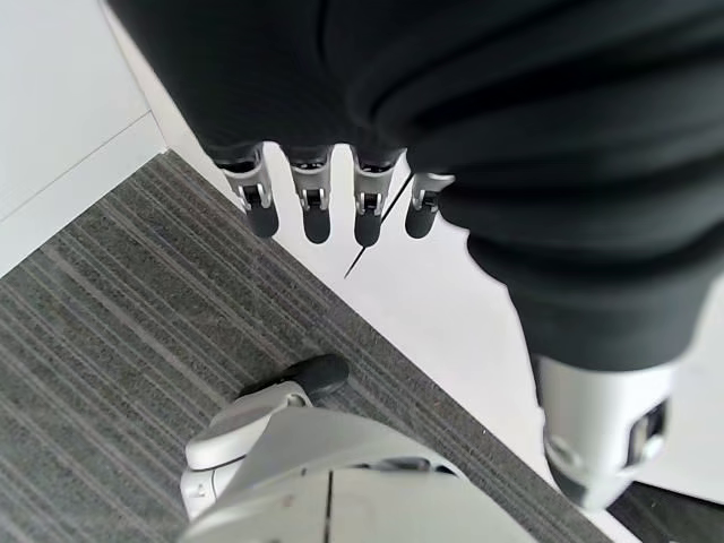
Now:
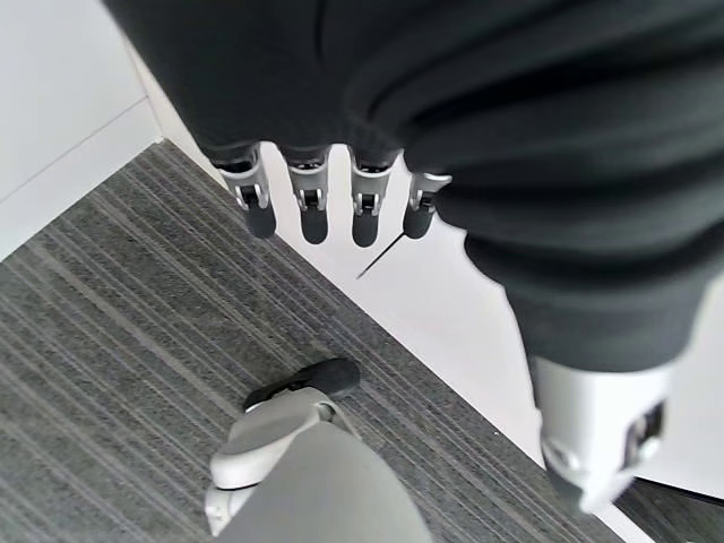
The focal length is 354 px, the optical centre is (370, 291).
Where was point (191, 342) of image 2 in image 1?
[189, 339]
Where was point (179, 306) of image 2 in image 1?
[178, 305]
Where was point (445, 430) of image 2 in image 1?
[432, 427]
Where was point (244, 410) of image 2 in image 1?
[233, 402]
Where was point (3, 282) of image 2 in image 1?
[19, 282]
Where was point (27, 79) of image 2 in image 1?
[36, 97]
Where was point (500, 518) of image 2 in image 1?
hidden
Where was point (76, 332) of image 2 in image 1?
[83, 329]
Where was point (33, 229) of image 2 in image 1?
[47, 234]
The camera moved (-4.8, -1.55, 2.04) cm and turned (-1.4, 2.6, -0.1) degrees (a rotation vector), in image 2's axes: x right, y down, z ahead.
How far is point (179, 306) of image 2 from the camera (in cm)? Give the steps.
Same point in image 1: (178, 305)
Lens distortion: small
Without the rotation = (178, 305) rotated by (1.4, -2.6, 0.1) degrees = (157, 296)
Disparity in x = 157 - 179 = -22 px
Pixels from centre = 157 - 370 = -213 px
Depth = (focal length * move right - pixels from centre * move ahead) / disparity = (354 * (-4.8) - (-213) * 2.04) / (-22) = (-1699.2 - (-434.52)) / (-22) = -1264.68 / (-22) = 57.5 cm
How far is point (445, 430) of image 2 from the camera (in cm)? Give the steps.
Same point in image 1: (432, 427)
Lens distortion: small
Without the rotation = (432, 427) rotated by (1.4, -2.6, 0.1) degrees = (415, 416)
Disparity in x = 415 - 445 = -30 px
Pixels from centre = 415 - 370 = 45 px
Depth = (focal length * move right - pixels from centre * move ahead) / disparity = (354 * (-4.8) - 45 * 2.04) / (-30) = (-1699.2 - 91.8) / (-30) = -1791 / (-30) = 59.7 cm
